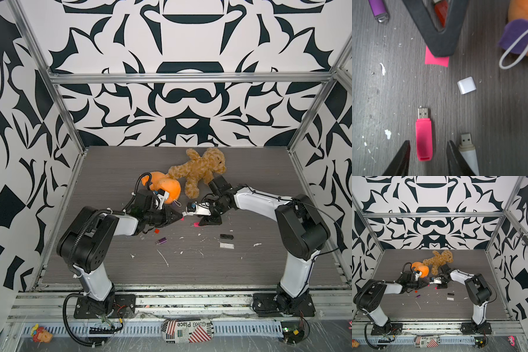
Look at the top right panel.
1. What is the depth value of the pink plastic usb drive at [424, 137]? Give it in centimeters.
Looks like 11.0 centimeters.
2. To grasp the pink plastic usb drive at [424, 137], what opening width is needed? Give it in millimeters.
My estimate is 18 millimeters.
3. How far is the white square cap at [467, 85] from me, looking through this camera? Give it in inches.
4.7 inches from the camera.
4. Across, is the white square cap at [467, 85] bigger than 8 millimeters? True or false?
true
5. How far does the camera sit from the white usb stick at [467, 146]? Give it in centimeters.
I'd estimate 11.5 centimeters.
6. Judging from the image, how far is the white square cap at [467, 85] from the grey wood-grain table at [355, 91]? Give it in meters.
About 0.138 meters, straight-line.
